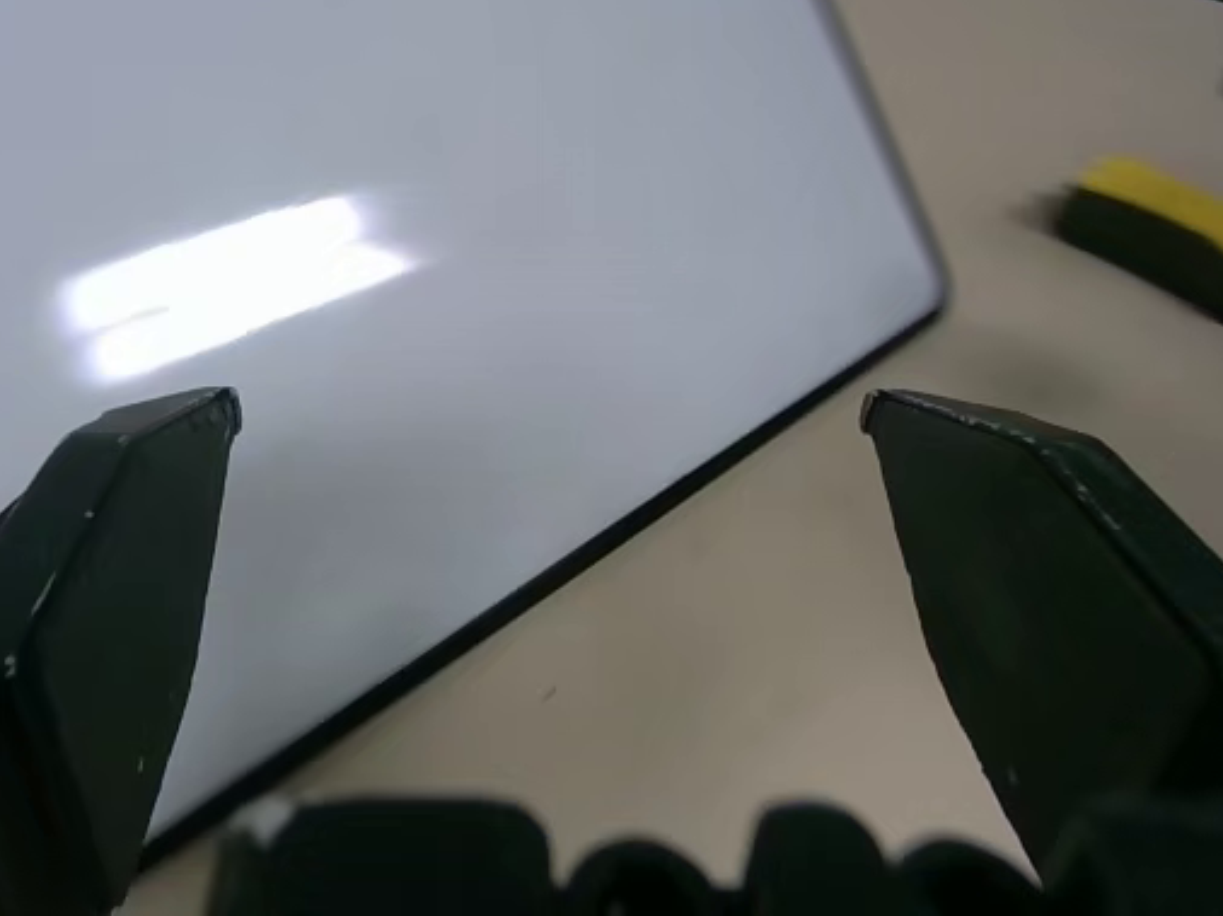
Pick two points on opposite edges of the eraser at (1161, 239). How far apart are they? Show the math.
True size: about 3.3 cm
Endpoints: (1144, 275), (1188, 187)
Size in pixels = sqrt((1188 - 1144)^2 + (275 - 187)^2) = 98 px
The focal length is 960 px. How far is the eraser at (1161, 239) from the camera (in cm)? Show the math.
Depth = focal length * true size / size in pixels = 960 * 3.3 / 98 = 32.3 cm
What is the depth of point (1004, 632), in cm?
7.7
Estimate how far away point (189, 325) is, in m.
0.17
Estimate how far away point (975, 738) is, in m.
0.08
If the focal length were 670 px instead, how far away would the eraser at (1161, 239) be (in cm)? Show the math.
Depth = focal length * true size / size in pixels = 670 * 3.3 / 98 = 22.6 cm
